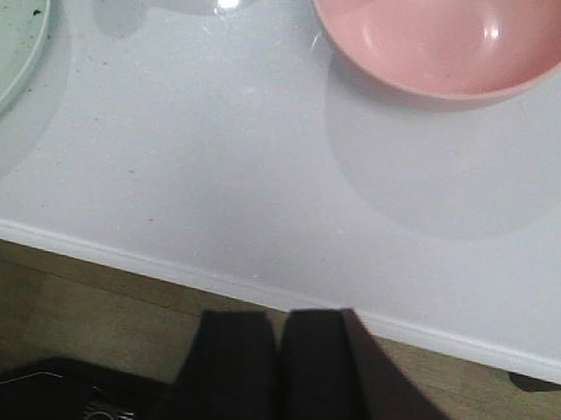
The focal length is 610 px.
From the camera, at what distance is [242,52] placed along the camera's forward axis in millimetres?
341

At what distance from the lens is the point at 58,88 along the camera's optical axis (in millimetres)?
337

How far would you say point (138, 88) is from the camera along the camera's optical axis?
0.337m

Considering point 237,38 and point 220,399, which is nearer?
point 220,399

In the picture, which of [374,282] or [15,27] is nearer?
[374,282]

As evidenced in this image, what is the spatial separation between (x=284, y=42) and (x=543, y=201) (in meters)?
0.162

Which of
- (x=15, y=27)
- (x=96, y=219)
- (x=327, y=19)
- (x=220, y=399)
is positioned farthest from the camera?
(x=15, y=27)

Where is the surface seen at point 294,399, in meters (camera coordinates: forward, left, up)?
(0.087, -0.002, -0.027)

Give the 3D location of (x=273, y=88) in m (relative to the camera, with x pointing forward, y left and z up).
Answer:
(0.335, 0.004, 0.068)

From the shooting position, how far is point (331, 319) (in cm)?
10.6

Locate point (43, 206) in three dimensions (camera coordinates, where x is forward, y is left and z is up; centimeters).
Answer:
(32.0, 12.5, 0.2)

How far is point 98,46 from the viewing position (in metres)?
0.343

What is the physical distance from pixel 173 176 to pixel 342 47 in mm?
112

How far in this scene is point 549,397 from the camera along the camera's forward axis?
1.022 metres

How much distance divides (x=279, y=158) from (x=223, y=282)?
72 mm

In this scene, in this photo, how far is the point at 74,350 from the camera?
1.121 metres

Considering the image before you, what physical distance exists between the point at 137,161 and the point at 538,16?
223 millimetres

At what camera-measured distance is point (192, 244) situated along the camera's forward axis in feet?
1.030

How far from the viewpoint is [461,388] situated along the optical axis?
102.8cm

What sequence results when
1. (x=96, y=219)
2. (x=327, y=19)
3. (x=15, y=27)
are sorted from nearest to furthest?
(x=327, y=19)
(x=96, y=219)
(x=15, y=27)

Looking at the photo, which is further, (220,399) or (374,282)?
(374,282)

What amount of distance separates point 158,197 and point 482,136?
17.5cm

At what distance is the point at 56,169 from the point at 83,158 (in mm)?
15
